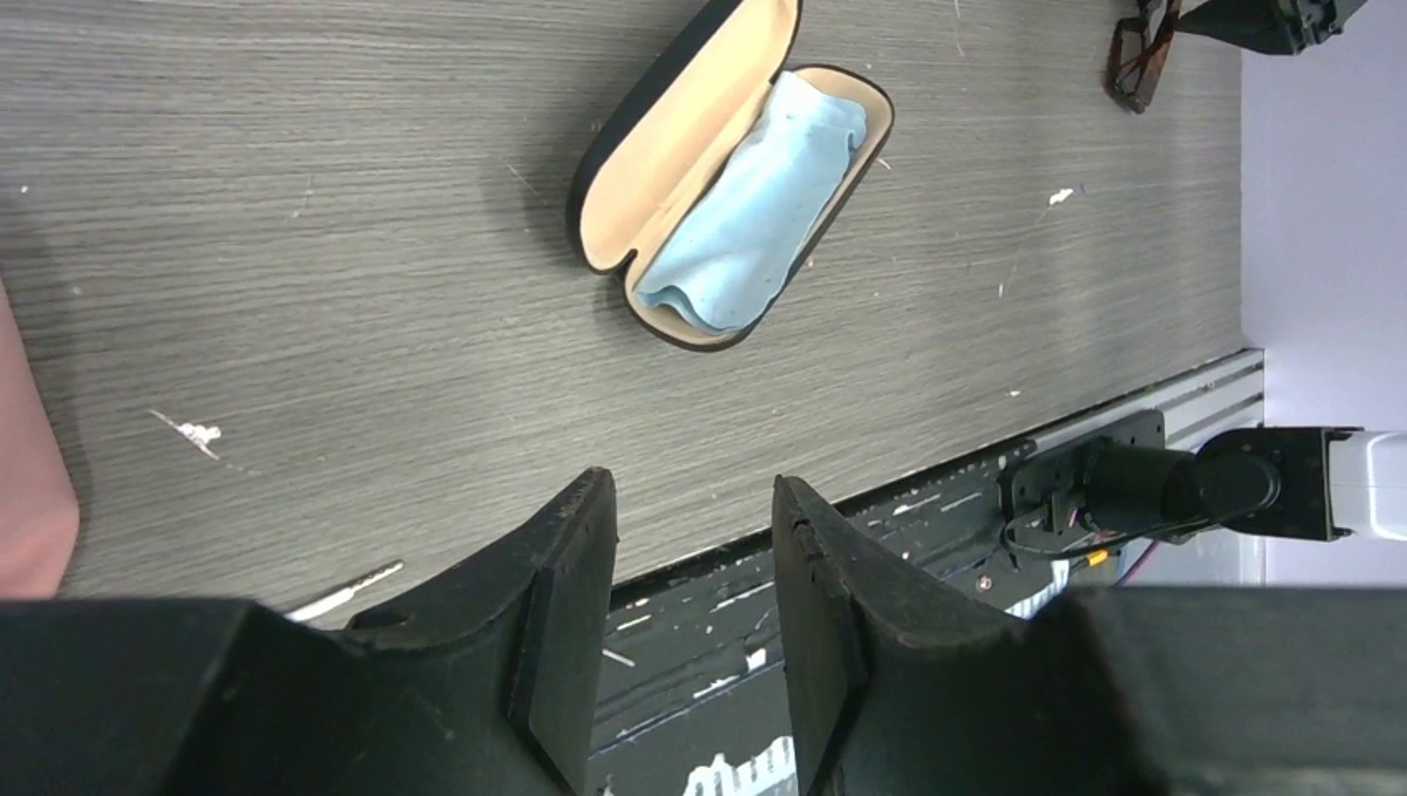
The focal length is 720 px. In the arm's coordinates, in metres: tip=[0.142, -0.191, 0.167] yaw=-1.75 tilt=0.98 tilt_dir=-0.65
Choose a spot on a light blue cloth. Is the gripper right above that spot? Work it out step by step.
Light blue cloth: at (715, 277)
Where the gripper would land: (471, 433)
Offset right in the image ≈ 0.090 m
Offset up in the image ≈ 0.063 m
Image right, in the arm's axes = (cos(yaw), sin(yaw)) = (cos(-1.75), sin(-1.75)) = (-0.178, -0.984)
Image up, in the arm's axes = (-sin(yaw), cos(yaw)) = (0.984, -0.178)
Move = offset right × image right + offset up × image up = 0.090 × (-0.178, -0.984) + 0.063 × (0.984, -0.178) = (0.046, -0.100) m
Goal = tip + move = (0.142, -0.191) + (0.046, -0.100) = (0.188, -0.291) m
Distance to move = √(0.046² + (-0.100)²) = 0.110 m
Lined up (within 0.02 m)? 0.110 ≥ 0.02, so no
